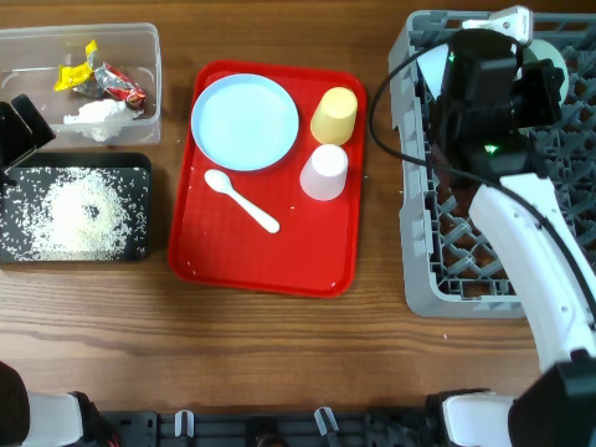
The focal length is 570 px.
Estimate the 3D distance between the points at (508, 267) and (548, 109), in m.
0.21
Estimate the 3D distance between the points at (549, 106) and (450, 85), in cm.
12.8
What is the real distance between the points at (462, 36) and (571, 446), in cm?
37.9
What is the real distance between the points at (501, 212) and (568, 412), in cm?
17.5
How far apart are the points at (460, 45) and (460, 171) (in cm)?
12.3
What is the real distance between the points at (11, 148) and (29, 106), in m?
0.06
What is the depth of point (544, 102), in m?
0.61
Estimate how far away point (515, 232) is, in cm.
48.6
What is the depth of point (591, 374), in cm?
40.1
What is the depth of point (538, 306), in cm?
46.1
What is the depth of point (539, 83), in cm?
60.5
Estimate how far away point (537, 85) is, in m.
0.61
